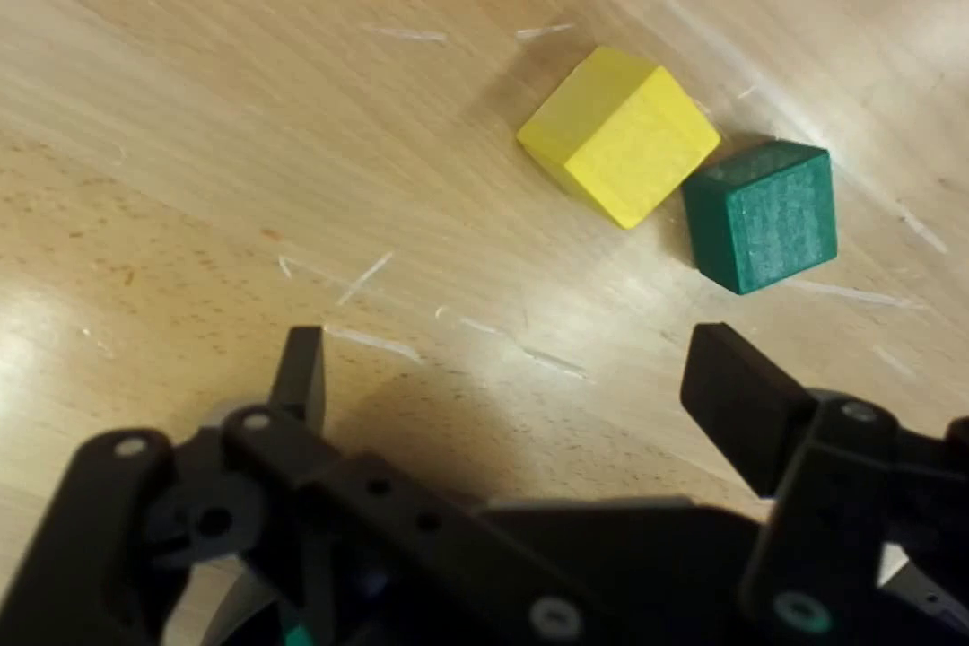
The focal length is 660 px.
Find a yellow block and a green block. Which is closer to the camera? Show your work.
Yellow block: at (620, 135), depth ≈ 19.8 cm
Green block: at (760, 196), depth ≈ 22.0 cm
Compare the depths: 19.8 < 22.0
Answer: yellow block
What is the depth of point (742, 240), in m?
0.226
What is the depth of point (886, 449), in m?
0.109
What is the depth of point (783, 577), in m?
0.071
